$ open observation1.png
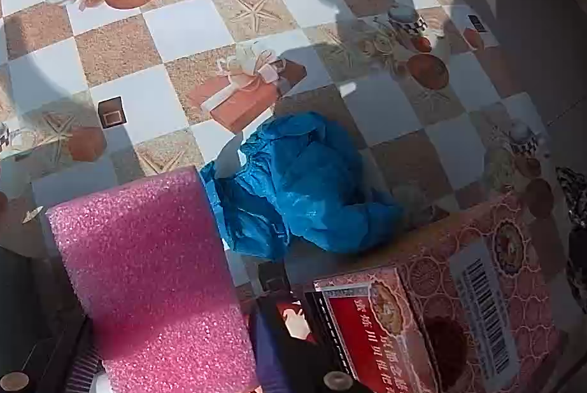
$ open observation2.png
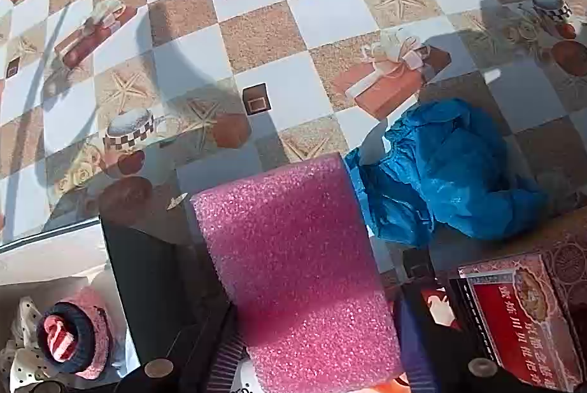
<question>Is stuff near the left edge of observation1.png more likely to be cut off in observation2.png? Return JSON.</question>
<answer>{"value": "no"}</answer>
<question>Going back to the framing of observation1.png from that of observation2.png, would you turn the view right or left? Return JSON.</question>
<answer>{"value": "right"}</answer>
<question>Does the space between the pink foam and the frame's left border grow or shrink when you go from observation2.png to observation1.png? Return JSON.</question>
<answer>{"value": "shrink"}</answer>
